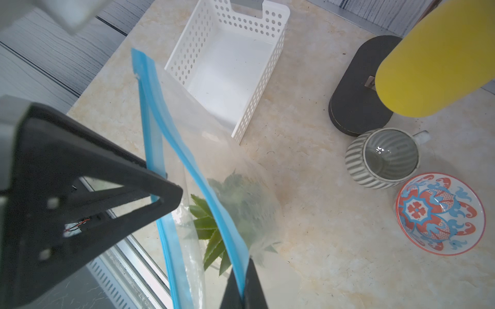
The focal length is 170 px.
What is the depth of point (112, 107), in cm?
48.1
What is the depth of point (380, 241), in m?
0.32
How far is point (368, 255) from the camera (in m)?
0.32
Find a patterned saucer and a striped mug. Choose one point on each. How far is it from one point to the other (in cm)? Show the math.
Patterned saucer: at (440, 217), depth ≈ 29.0 cm
Striped mug: at (382, 155), depth ≈ 29.3 cm
Offset in the image plane ≈ 13.7 cm
Depth offset = 29.3 - 29.0 = 0.3 cm
Total distance = √(offset in the image plane² + depth offset²) = √(13.7² + 0.3²) = 13.7 cm
